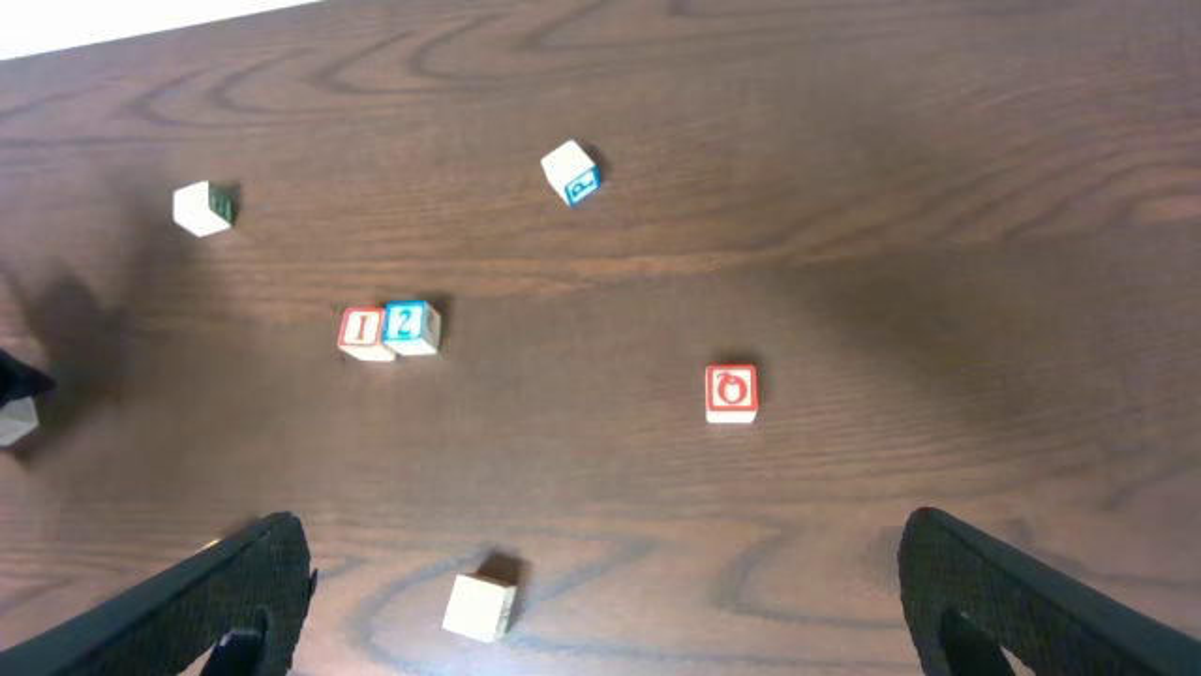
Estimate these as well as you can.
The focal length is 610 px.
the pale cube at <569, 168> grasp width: 35mm
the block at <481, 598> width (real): 35mm
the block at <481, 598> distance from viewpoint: 356mm
